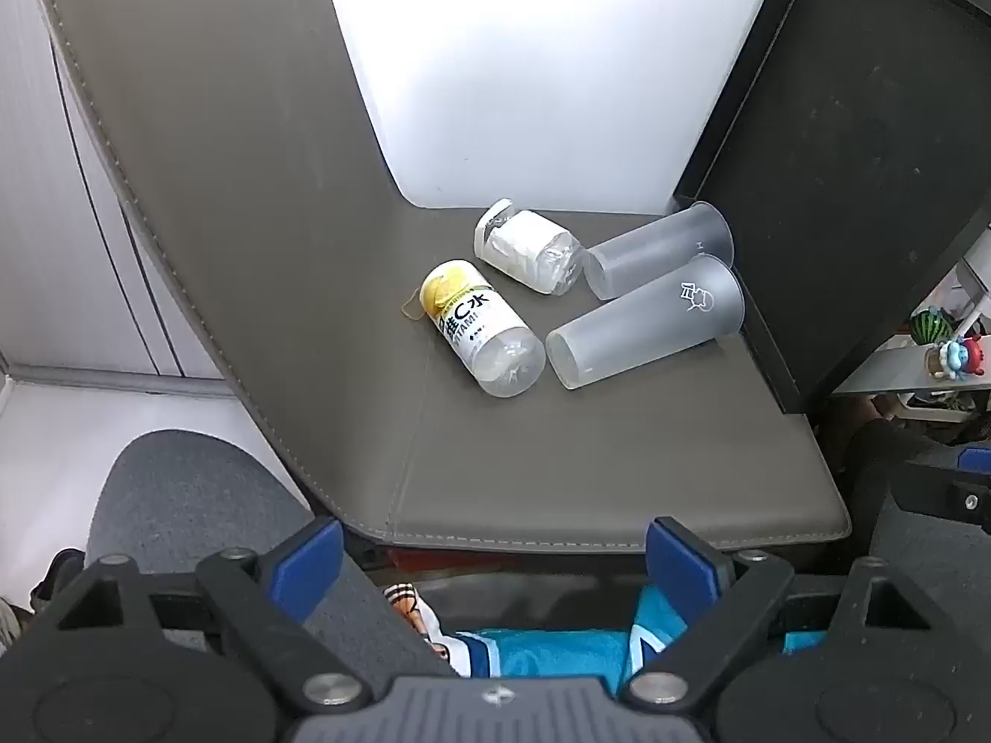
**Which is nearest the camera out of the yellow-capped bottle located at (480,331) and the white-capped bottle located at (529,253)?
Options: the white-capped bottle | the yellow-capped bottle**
the yellow-capped bottle

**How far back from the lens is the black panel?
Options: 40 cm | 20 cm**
40 cm

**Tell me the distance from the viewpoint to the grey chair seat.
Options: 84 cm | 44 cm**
44 cm

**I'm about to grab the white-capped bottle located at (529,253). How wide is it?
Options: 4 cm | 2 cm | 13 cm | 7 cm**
7 cm

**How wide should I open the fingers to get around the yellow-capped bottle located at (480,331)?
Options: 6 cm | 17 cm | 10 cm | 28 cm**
6 cm

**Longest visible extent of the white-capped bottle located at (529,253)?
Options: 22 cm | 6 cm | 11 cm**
11 cm

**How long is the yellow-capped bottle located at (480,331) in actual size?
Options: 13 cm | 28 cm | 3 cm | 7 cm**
13 cm

